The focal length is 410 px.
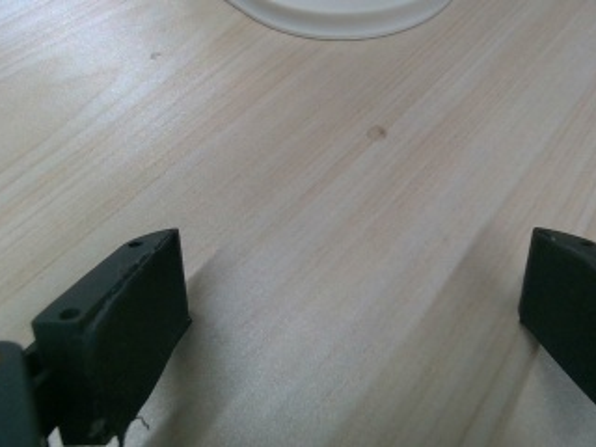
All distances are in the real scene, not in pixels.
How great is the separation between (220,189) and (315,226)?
0.03 meters

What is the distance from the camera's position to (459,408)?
0.10m

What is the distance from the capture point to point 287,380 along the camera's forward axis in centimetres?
10.1

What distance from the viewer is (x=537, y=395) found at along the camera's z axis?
0.10 meters

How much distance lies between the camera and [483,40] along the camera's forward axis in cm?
15.6

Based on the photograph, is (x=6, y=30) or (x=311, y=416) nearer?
(x=311, y=416)

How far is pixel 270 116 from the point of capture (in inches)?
5.49

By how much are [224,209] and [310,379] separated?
55 millimetres

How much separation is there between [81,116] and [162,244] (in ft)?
0.28

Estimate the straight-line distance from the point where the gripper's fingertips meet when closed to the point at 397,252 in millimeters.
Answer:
15

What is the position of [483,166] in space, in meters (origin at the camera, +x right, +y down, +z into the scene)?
(0.060, -0.018, 0.129)

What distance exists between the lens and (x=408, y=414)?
9.6 cm

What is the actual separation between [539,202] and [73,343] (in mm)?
127

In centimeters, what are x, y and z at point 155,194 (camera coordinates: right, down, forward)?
(-4.4, -0.9, 12.6)

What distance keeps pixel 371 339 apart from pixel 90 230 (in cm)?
8.6

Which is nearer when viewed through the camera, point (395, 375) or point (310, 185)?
point (395, 375)

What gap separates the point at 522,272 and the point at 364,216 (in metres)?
0.05

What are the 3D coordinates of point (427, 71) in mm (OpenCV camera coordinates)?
(48, -56, 148)

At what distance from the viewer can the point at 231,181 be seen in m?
0.13

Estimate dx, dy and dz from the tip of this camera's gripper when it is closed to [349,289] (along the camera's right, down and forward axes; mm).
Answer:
(0, 11, -2)

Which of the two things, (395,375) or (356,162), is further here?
(356,162)

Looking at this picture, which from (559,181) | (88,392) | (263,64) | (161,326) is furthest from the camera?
(263,64)

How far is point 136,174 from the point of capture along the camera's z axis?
12.9 cm

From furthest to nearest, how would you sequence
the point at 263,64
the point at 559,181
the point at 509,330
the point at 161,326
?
the point at 263,64 > the point at 559,181 > the point at 509,330 > the point at 161,326

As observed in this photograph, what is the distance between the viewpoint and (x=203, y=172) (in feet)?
0.42

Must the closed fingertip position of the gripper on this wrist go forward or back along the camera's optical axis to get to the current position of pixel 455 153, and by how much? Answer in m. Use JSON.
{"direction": "forward", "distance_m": 0.018}

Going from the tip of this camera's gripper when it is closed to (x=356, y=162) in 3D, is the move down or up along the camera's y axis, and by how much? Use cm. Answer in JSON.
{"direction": "up", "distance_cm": 2.7}
